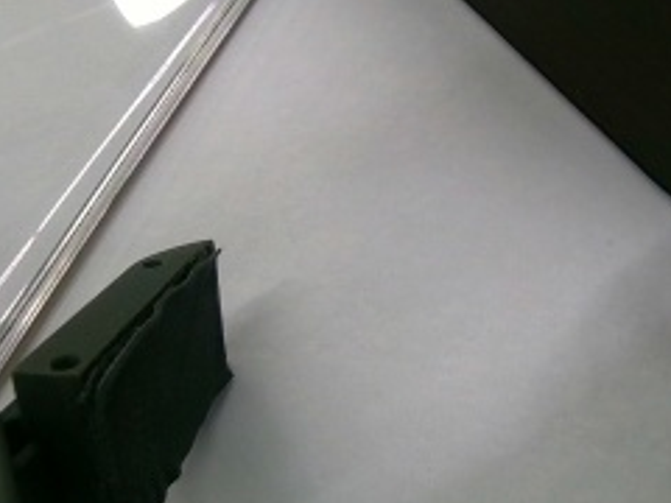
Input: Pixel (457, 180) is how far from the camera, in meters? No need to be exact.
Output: Around 0.12 m.
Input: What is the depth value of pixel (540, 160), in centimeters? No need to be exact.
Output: I'd estimate 12 cm.
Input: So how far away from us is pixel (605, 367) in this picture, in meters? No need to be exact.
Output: The depth is 0.10 m.
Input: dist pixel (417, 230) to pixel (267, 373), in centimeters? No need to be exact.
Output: Roughly 4 cm in a straight line.
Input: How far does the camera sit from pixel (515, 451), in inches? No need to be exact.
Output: About 4 in from the camera.
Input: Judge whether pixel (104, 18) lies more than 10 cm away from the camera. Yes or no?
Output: yes
